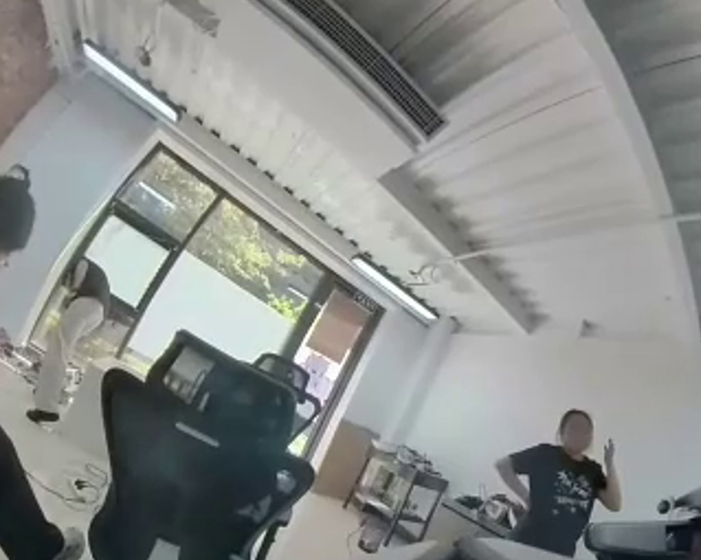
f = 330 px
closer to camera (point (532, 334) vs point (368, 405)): point (532, 334)
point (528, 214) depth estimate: 2.77 m
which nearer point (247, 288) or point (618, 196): point (618, 196)
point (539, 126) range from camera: 2.05 m
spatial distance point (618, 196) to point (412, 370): 4.34 m
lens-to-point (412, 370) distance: 5.56 m
